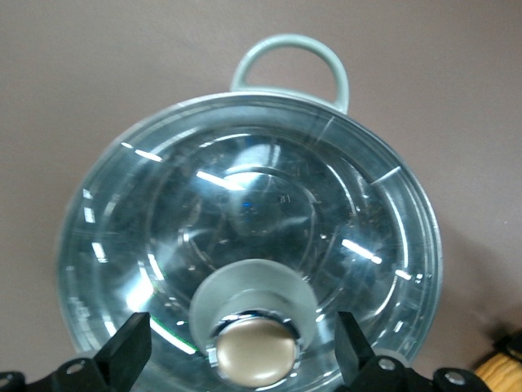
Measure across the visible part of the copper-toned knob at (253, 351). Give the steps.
Real size ~ 3.7 cm
Edge pixels: (216, 345), (295, 359)
Size in the image = sqrt((295 - 216)**2 + (359 - 345)**2) = 80 px
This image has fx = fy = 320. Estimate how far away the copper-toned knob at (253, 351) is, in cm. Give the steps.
Distance from the camera = focal length * real size / size in the image = 320 * 3.7 / 80 = 14.8 cm
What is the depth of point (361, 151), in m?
0.200
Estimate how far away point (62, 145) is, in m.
0.301
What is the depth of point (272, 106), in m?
0.188
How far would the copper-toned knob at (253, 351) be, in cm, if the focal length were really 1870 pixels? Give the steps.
Distance from the camera = focal length * real size / size in the image = 1870 * 3.7 / 80 = 86.5 cm
